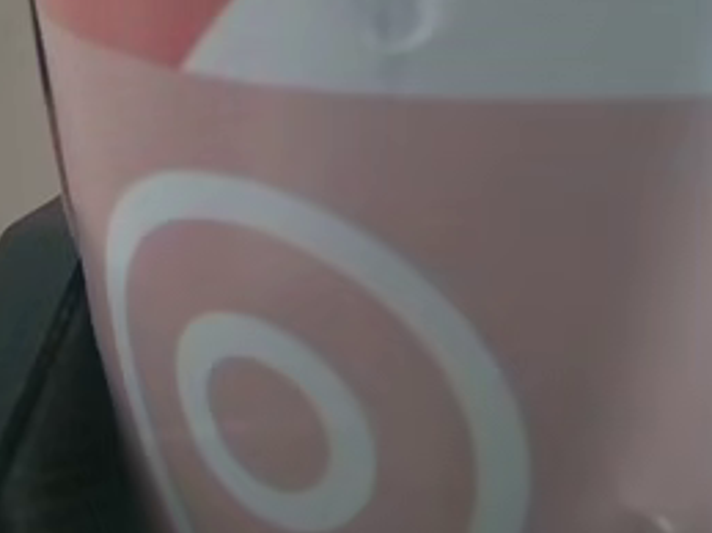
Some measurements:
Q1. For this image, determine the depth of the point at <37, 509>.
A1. 0.063 metres

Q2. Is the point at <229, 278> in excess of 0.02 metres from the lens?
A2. yes

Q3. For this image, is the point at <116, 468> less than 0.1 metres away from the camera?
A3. yes

